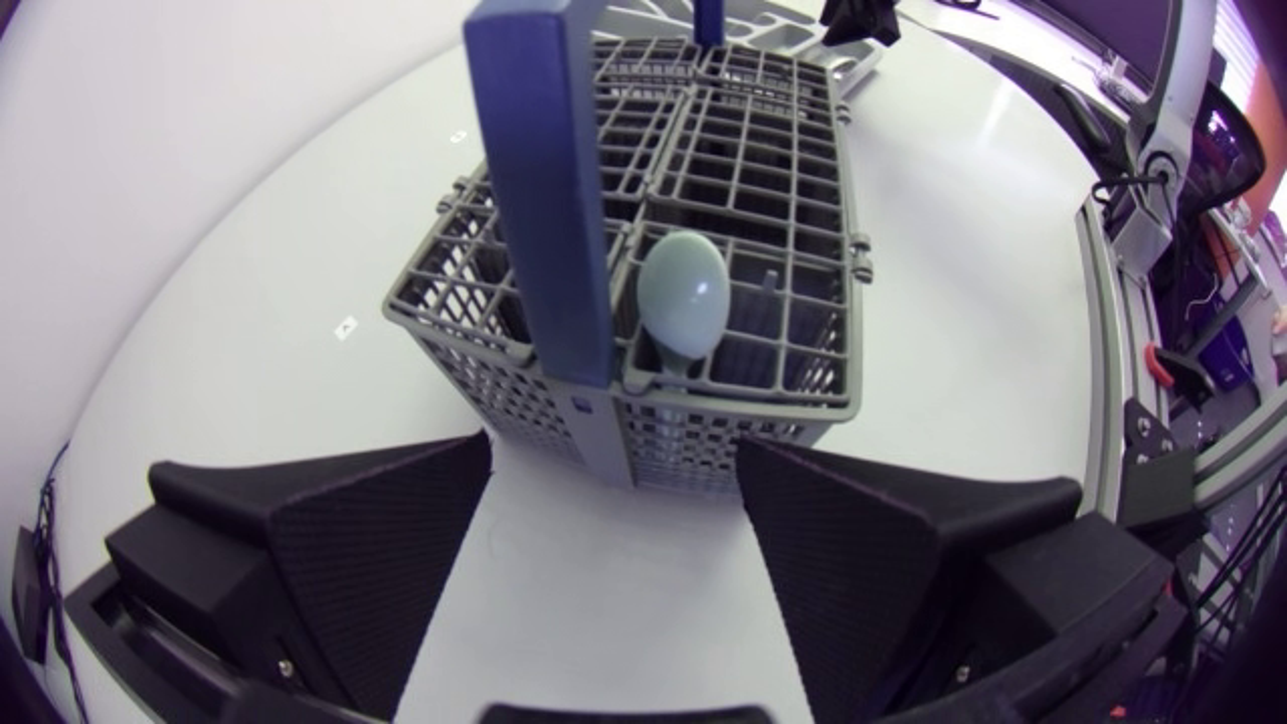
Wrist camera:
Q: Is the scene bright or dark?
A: Bright
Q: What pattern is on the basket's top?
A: An open grid
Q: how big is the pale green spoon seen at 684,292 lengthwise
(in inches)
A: 1.4 in.
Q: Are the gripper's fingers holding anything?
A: No, the gripper's fingers are open and empty.
